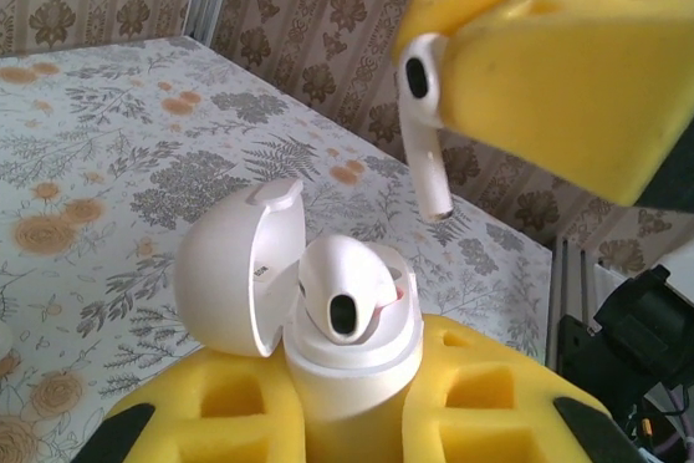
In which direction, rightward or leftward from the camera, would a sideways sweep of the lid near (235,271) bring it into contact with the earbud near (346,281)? Rightward.
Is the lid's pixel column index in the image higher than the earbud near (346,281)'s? No.
